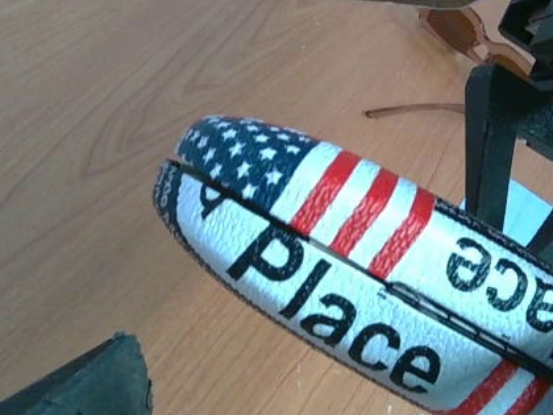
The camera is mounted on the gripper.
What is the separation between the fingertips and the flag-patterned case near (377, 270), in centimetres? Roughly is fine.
~2 centimetres
